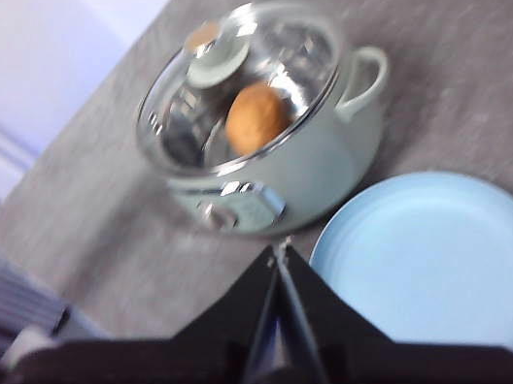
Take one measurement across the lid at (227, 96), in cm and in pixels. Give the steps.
Real size ≈ 22.2 cm
Opposite edges: (158, 166), (316, 8)
Size in pixels = √((316 − 158)² + (166 − 8)²) = 223 px
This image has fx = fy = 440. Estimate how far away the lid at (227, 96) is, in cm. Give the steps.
Depth = focal length × real size / size in pixels = 440 × 22.2 / 223 = 43.8 cm
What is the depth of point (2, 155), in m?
1.310
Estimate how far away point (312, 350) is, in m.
0.079
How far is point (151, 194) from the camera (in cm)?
62.6
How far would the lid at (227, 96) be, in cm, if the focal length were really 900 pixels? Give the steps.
Depth = focal length × real size / size in pixels = 900 × 22.2 / 223 = 89.6 cm
